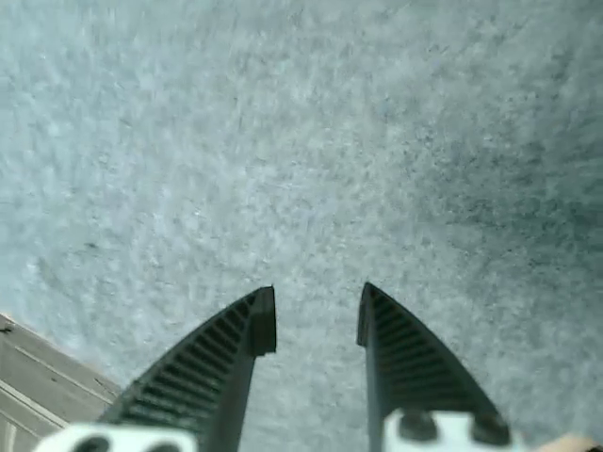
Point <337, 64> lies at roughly twenty-one centimetres from the camera.
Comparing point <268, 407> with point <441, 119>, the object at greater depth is point <268, 407>.
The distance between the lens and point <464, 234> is nineteen centimetres.
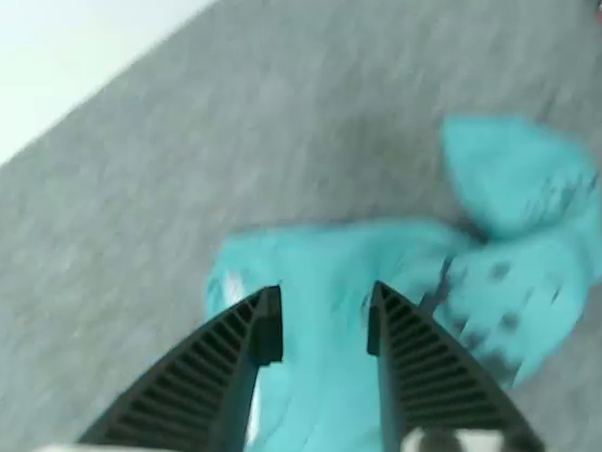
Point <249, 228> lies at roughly thirty-six centimetres from the camera.
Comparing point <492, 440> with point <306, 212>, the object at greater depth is point <306, 212>.
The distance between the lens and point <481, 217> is thirty-two centimetres.
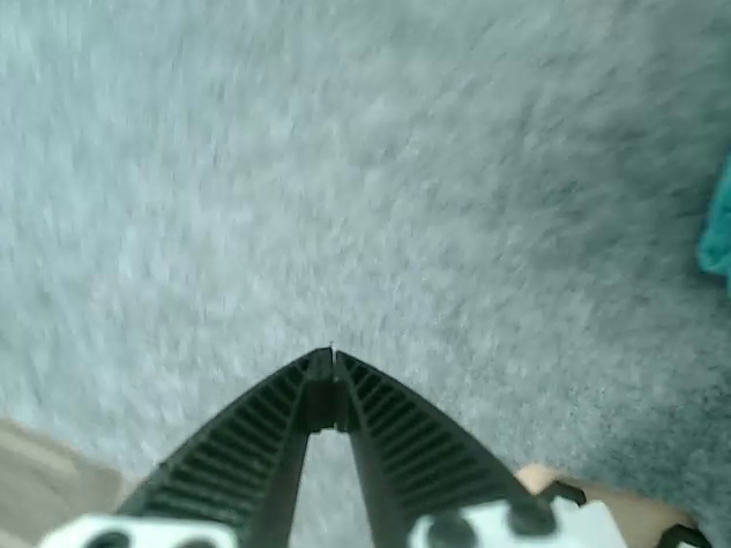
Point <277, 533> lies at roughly nine centimetres from the camera.
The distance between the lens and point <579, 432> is twenty-four centimetres.
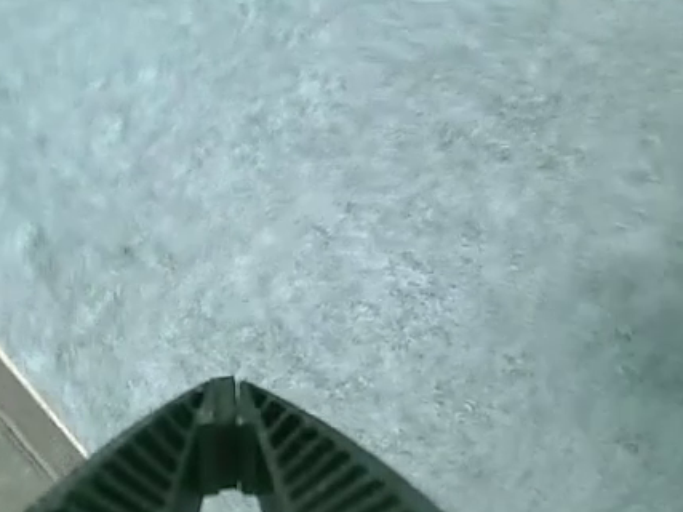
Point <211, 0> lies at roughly thirty-three centimetres from the camera.
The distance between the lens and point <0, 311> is thirty-three centimetres.
